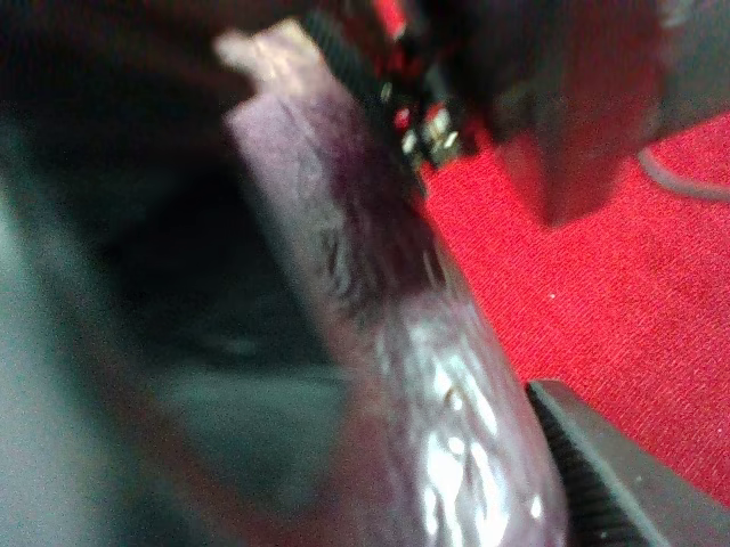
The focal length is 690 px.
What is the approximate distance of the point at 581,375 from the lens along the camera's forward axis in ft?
1.240

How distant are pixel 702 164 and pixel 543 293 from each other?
0.470ft

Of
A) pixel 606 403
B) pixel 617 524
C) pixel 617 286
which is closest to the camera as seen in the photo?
pixel 617 524

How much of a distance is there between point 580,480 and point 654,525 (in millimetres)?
12

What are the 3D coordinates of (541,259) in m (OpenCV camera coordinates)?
(0.100, -0.009, 0.404)

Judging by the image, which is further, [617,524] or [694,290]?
[694,290]

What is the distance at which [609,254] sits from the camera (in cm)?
40.9

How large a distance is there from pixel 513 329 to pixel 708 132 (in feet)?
0.639

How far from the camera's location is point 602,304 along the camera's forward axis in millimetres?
396

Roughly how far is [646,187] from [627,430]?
6.04 inches

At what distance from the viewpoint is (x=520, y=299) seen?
39.3cm

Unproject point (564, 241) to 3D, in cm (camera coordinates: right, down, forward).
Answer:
(11.5, -2.0, 41.0)

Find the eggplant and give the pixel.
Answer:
[388, 296]

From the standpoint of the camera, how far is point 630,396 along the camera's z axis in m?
0.375

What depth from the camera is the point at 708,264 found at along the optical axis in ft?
1.352

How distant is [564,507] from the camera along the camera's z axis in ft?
0.262

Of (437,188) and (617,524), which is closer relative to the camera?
(617,524)

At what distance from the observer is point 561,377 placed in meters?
0.376
